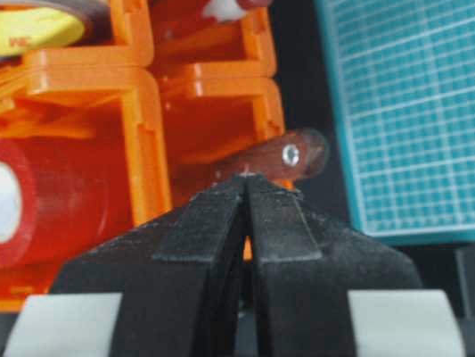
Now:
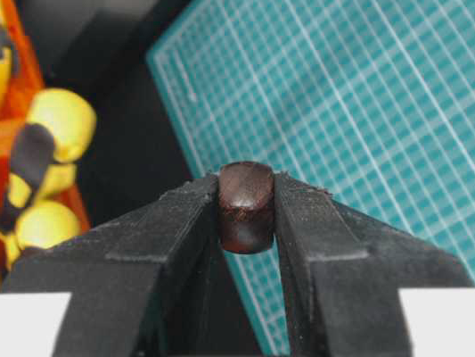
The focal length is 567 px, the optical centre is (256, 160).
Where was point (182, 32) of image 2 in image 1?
out of view
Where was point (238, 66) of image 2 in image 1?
out of view
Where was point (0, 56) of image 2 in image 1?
out of view
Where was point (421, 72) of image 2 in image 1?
out of view
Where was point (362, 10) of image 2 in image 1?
out of view
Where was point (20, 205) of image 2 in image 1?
out of view
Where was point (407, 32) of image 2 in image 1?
out of view
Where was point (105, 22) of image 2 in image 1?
out of view
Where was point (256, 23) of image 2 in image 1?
out of view
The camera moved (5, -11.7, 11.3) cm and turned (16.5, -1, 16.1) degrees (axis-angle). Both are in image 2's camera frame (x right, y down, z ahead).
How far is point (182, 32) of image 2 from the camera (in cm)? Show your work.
Same point in image 1: out of view, so can't triangulate
Depth ≈ 45.1 cm
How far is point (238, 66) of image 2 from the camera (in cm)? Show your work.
Same point in image 1: out of view, so can't triangulate
Depth ≈ 41.2 cm
